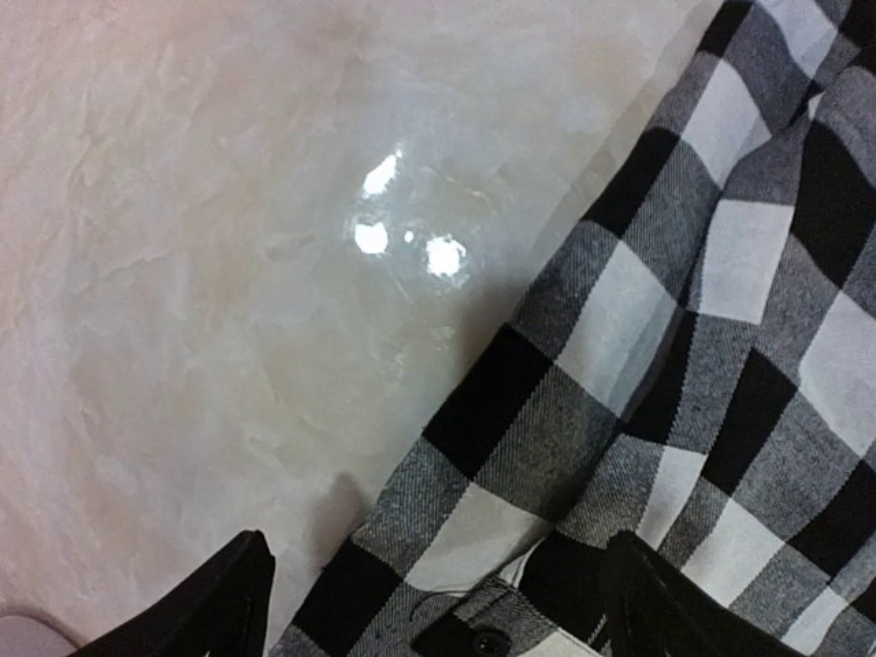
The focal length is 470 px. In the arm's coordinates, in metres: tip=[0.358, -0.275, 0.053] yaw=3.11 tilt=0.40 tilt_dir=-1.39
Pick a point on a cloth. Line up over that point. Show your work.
Cloth: pixel (674, 390)
Spot straight below the gripper: (444, 512)
Offset right in the image ≈ 0.063 m
Offset up in the image ≈ 0.032 m
Image right, in the arm's axes = (cos(yaw), sin(yaw)) = (cos(3.11), sin(3.11)) = (-1.000, 0.032)
Image up, in the arm's axes = (-sin(yaw), cos(yaw)) = (-0.032, -1.000)
Move = offset right × image right + offset up × image up = 0.063 × (-1.000, 0.032) + 0.032 × (-0.032, -1.000) = (-0.064, -0.030) m
Target = tip + move = (0.358, -0.275) + (-0.064, -0.030) = (0.294, -0.305) m
Distance to move = √((-0.064)² + (-0.030)²) = 0.071 m
Already lined up (within 0.02 m)? 0.071 ≥ 0.02, so no
